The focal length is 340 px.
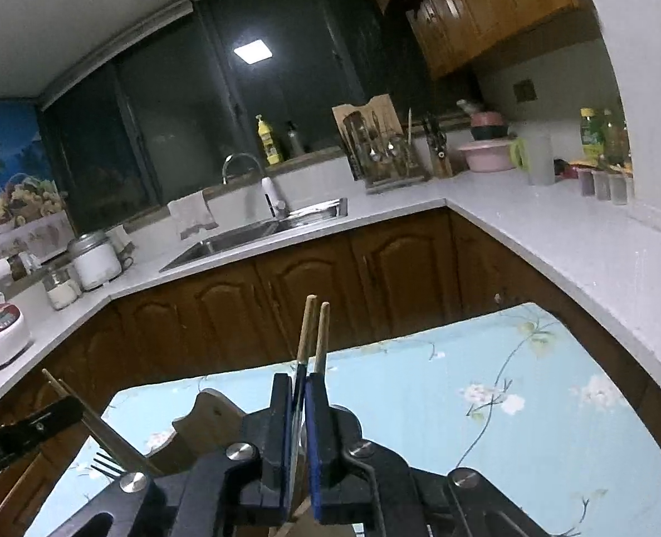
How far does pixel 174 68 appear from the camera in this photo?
163.2cm

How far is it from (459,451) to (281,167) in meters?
1.534

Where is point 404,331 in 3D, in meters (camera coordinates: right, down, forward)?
(0.291, 0.240, 1.302)

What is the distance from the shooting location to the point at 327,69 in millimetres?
1612

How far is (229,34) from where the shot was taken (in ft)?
5.128

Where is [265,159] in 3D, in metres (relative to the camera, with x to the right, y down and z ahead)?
(-0.326, -0.571, 1.709)

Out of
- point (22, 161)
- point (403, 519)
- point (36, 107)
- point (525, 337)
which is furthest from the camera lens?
point (36, 107)

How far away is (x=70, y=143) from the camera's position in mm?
1738

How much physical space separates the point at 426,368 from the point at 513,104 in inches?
57.15

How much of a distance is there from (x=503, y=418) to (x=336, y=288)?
3.135ft

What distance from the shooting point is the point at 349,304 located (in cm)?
126.9

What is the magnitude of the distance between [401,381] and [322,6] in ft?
6.315

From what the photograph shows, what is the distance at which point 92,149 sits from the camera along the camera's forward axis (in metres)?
1.767

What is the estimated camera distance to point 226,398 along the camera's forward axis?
0.192 meters

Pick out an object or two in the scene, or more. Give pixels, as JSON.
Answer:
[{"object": "slim blade-like utensil", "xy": [294, 434]}, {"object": "fork", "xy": [107, 466]}]

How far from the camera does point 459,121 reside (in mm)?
1492

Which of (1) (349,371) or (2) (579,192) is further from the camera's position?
(2) (579,192)

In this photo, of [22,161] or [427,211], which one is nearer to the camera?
[427,211]
